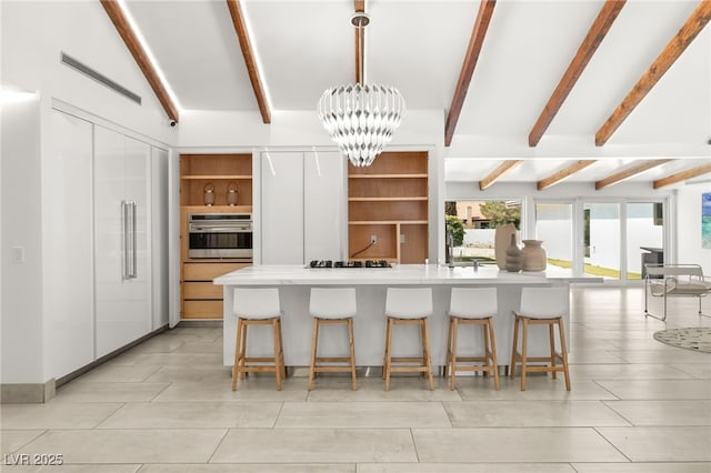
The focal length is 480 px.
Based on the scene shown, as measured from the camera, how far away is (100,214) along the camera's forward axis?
4512 millimetres

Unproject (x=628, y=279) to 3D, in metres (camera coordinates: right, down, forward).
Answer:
(6.20, 0.97, 10.83)

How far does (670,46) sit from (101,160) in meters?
6.01

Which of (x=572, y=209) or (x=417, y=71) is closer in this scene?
(x=417, y=71)

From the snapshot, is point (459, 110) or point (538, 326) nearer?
point (538, 326)

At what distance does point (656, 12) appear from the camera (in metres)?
4.86

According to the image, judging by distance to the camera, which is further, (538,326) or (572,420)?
(538,326)

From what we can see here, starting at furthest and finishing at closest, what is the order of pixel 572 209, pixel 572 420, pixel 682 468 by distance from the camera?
pixel 572 209 > pixel 572 420 > pixel 682 468

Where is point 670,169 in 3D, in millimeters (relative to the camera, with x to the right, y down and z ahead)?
(6355, -1356, 9617)

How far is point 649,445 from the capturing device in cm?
282

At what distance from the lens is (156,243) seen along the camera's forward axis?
230 inches

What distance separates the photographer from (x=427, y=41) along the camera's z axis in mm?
5199

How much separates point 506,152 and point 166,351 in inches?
208

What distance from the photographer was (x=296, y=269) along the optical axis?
451cm

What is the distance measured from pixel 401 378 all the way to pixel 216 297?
3.28 metres

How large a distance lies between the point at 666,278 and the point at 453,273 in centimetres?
470

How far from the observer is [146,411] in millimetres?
3396

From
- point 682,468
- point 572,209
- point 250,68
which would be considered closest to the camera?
point 682,468

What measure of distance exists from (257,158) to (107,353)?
9.79 feet

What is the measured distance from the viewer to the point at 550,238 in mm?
11094

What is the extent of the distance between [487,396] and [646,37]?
4.29 m

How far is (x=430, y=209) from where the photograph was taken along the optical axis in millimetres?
6426

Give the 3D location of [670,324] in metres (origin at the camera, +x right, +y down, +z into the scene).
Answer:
(4.23, 1.18, 6.39)
